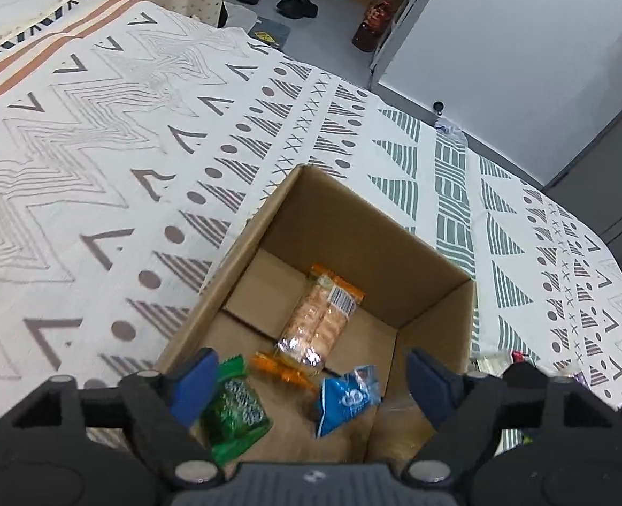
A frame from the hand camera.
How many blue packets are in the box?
There is one blue packet in the box.
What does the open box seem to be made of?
It seems to be made of brown cardboard.
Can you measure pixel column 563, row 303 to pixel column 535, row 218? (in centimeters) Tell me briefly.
Around 15.2 cm.
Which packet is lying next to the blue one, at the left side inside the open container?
A green packet is at the left side, inside the container with the blue one.
